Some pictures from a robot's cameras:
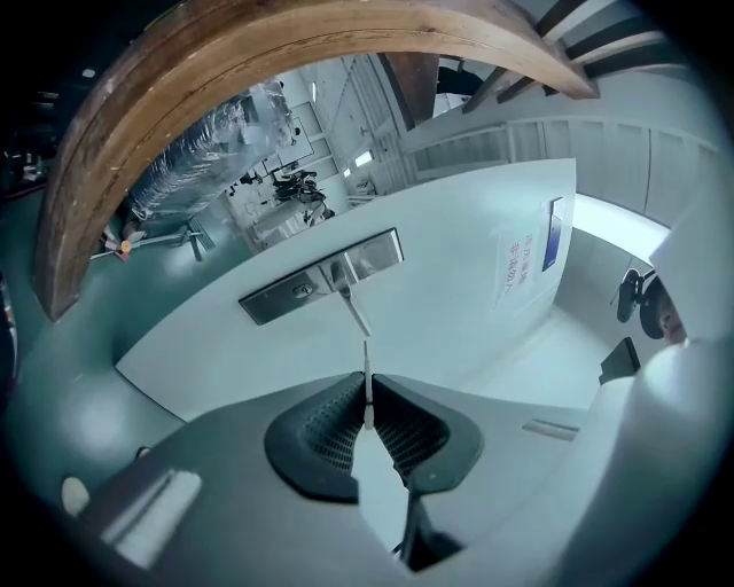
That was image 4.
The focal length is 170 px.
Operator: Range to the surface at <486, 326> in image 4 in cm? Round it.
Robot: 56 cm.
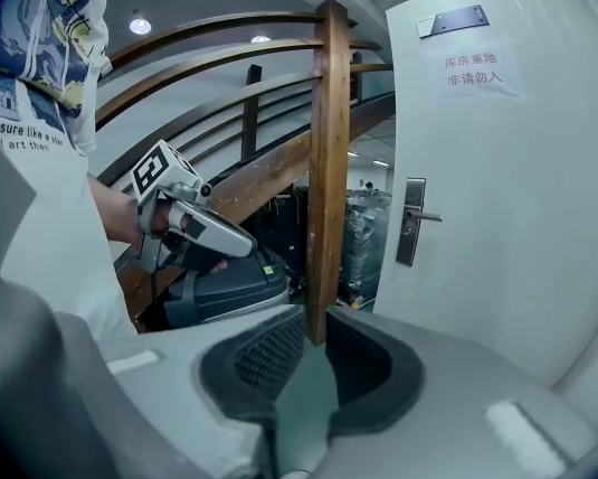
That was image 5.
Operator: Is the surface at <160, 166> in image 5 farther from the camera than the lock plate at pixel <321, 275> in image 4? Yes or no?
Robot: No.
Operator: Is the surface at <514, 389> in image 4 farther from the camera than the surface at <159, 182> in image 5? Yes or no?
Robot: Yes.
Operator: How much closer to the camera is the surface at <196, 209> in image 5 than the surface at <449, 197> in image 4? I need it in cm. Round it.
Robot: 12 cm.
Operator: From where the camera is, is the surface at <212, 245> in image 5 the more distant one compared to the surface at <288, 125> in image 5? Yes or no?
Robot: No.
